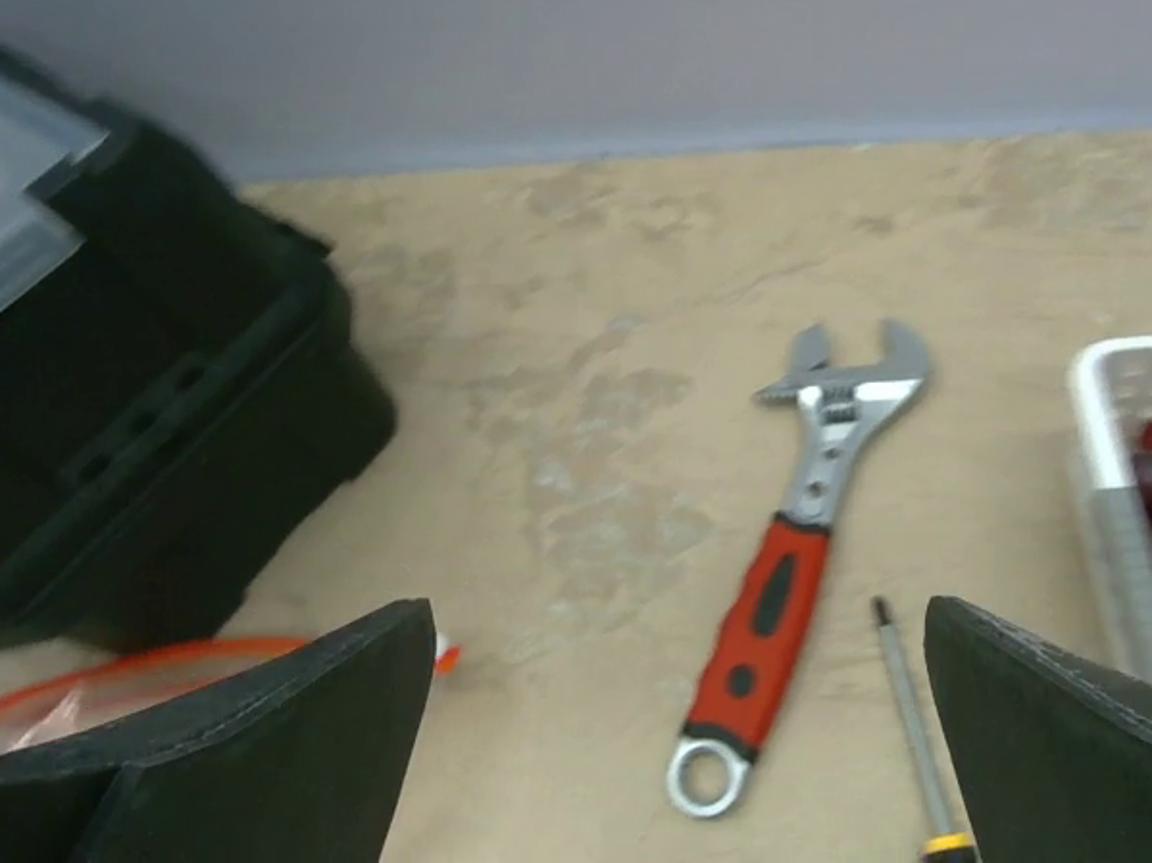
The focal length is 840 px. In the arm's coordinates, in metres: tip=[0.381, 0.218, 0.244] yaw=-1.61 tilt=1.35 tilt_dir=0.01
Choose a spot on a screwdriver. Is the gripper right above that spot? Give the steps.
Screwdriver: at (906, 710)
Going straight down, the gripper lands at: (785, 829)
Error right in the image ≈ 0.053 m
Error up in the image ≈ 0.042 m
Image right, in the arm's axes = (cos(yaw), sin(yaw)) = (cos(-1.61), sin(-1.61)) = (-0.039, -0.999)
Image up, in the arm's axes = (-sin(yaw), cos(yaw)) = (0.999, -0.039)
Move = error right × image right + error up × image up = 0.053 × (-0.039, -0.999) + 0.042 × (0.999, -0.039) = (0.040, -0.055) m
New position = tip + move = (0.381, 0.218) + (0.040, -0.055) = (0.421, 0.163) m
Length of the move = √(0.040² + (-0.055)²) = 0.068 m
Lined up (within 0.02 m)? 0.068 ≥ 0.02, so no
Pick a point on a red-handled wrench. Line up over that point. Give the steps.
Red-handled wrench: at (785, 585)
Going straight down, the gripper lands at: (785, 829)
Error right in the image ≈ 0.008 m
Error up in the image ≈ 0.095 m
Image right, in the arm's axes = (cos(yaw), sin(yaw)) = (cos(-1.61), sin(-1.61)) = (-0.039, -0.999)
Image up, in the arm's axes = (-sin(yaw), cos(yaw)) = (0.999, -0.039)
Move = error right × image right + error up × image up = 0.008 × (-0.039, -0.999) + 0.095 × (0.999, -0.039) = (0.095, -0.012) m
New position = tip + move = (0.381, 0.218) + (0.095, -0.012) = (0.476, 0.206) m
Length of the move = √(0.095² + (-0.012)²) = 0.096 m
Lined up already (within 0.02 m)? 0.096 ≥ 0.02, so no
